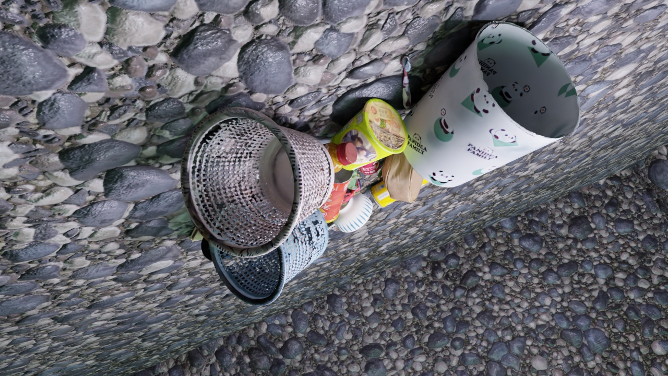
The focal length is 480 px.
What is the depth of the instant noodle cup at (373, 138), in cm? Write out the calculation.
Edge pixels: (331, 142), (397, 111)
Actual span across the line of sight ≈ 14.0 cm
Span in the image = sqrt((397 - 331)^2 + (142 - 111)^2) = 73 px
Distance from the camera = focal length * actual span / span in the image = 480 * 14.0 / 73 = 92.1 cm
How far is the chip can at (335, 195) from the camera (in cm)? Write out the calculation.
Edge pixels: (349, 170), (327, 222)
Actual span across the line of sight ≈ 13.4 cm
Span in the image = sqrt((349 - 327)^2 + (222 - 170)^2) = 56 px
Distance from the camera = focal length * actual span / span in the image = 480 * 13.4 / 56 = 114.9 cm
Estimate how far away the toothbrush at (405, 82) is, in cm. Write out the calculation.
Edge pixels: (405, 55), (407, 109)
Actual span across the line of sight ≈ 9.8 cm
Span in the image = sqrt((407 - 405)^2 + (109 - 55)^2) = 54 px
Distance from the camera = focal length * actual span / span in the image = 480 * 9.8 / 54 = 87.1 cm
